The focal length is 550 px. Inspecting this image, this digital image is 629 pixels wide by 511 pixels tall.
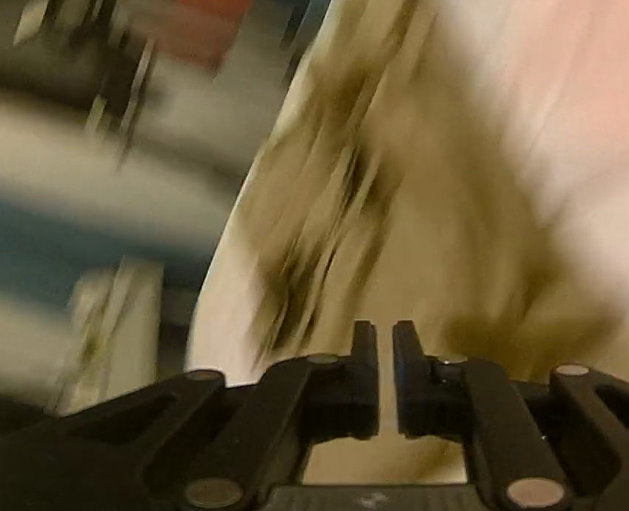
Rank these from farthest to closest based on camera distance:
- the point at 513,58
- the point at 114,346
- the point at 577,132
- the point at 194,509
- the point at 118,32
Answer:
the point at 114,346
the point at 118,32
the point at 513,58
the point at 577,132
the point at 194,509

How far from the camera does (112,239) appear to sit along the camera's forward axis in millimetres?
1895

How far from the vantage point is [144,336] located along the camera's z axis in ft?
5.55

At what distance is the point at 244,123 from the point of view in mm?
1740

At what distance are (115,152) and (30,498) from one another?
1.89 meters

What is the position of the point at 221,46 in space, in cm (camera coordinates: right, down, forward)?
(-19.9, -42.5, 106.3)

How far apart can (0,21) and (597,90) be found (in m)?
1.96

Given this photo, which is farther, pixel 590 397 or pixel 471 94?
pixel 471 94

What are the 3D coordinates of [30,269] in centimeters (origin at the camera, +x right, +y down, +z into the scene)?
(-107.9, 7.3, 189.0)

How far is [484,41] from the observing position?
0.870 ft

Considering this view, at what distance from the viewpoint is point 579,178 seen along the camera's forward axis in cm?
18.7

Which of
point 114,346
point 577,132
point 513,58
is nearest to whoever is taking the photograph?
point 577,132

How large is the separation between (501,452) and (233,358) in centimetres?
50.9

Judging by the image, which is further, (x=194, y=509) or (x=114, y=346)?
(x=114, y=346)

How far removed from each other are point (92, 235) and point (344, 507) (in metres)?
1.99

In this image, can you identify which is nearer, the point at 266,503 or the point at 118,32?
the point at 266,503

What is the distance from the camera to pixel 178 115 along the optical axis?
1.71 meters

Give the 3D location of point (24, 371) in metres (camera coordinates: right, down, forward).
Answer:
(-1.076, 0.442, 1.803)

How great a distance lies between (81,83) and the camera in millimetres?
1731

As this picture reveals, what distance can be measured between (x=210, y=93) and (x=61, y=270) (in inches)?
34.57

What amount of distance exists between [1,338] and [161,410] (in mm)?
2158

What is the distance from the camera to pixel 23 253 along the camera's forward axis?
1853mm

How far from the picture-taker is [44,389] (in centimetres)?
176.1
